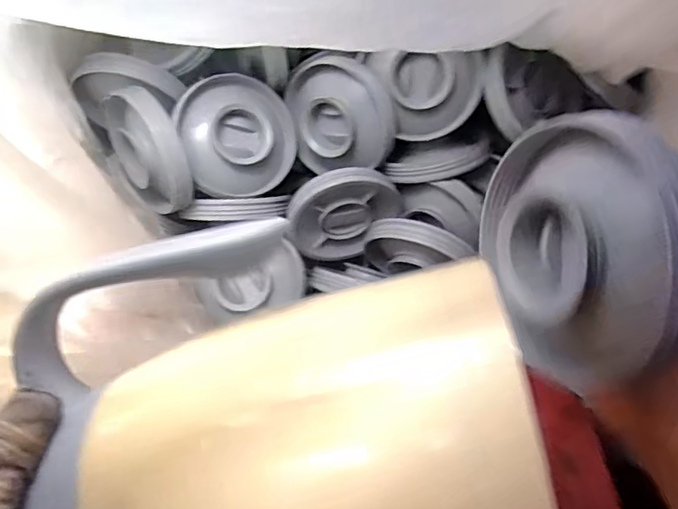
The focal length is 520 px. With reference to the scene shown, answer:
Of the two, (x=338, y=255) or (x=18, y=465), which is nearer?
(x=18, y=465)

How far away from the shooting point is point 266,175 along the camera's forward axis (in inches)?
23.85

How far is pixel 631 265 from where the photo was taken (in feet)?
0.782

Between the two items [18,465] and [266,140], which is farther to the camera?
[266,140]

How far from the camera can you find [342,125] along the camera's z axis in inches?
23.34

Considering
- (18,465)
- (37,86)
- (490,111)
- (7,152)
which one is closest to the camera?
(18,465)

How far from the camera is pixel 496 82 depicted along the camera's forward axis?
0.543 m

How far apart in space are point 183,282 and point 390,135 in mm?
277

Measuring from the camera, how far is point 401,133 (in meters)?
0.578

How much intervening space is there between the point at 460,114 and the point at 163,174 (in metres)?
0.323

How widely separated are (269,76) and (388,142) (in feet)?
0.503

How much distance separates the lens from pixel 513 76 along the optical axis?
0.552 m

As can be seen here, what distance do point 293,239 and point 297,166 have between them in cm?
11.0

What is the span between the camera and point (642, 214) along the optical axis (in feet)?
0.764

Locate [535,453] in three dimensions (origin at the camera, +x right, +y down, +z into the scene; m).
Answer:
(0.084, 0.085, 0.220)

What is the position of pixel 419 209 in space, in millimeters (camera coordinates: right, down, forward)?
(95, -53, 611)

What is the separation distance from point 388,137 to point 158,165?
0.812 feet

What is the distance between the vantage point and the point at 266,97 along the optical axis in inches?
23.51

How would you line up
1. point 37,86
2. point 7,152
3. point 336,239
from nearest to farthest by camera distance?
point 7,152
point 37,86
point 336,239

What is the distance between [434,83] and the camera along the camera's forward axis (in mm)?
561

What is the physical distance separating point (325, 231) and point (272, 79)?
0.183 m

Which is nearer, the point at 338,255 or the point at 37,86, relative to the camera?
the point at 37,86

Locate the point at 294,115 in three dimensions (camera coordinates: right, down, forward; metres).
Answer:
(-0.052, -0.162, 0.602)
